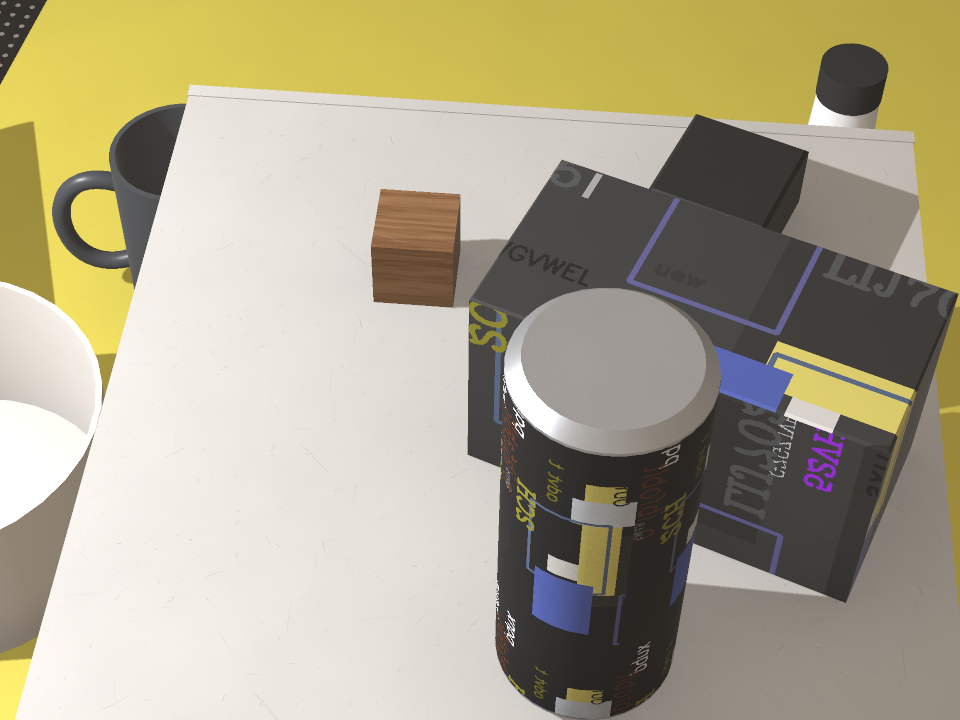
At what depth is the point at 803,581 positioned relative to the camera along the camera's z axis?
1.843 ft

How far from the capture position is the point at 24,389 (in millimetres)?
978

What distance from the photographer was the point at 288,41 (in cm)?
118.7

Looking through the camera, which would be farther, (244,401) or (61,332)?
(61,332)

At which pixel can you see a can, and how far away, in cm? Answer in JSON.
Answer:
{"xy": [599, 496], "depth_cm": 44.6}

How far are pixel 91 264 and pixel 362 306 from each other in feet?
1.393

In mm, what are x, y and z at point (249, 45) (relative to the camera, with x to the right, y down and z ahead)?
(-148, -202, 1184)

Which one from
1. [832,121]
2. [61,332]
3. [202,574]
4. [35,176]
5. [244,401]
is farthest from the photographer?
[35,176]

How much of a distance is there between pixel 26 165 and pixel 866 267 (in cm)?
69.0

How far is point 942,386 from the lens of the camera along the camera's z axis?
3.303 ft

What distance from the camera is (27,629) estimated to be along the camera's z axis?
2.918ft

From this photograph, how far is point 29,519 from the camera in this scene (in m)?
0.834

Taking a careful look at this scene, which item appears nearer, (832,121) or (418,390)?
(418,390)

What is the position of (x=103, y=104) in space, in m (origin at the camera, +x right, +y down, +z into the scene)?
(-0.234, -0.159, 1.147)

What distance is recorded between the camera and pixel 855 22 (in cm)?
120.6

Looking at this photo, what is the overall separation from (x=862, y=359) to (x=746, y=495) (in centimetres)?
5.4

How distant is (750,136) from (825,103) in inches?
7.56

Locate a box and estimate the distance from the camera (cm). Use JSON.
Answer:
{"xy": [781, 347], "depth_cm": 52.7}

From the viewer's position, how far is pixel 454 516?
1.903ft
